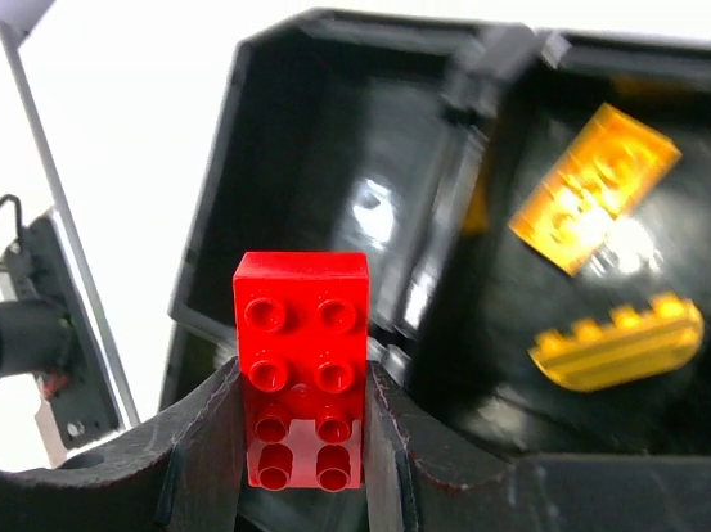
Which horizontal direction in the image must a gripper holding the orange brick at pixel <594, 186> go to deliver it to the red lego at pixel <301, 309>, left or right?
Left
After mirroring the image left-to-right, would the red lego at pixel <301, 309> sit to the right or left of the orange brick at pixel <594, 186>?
Right
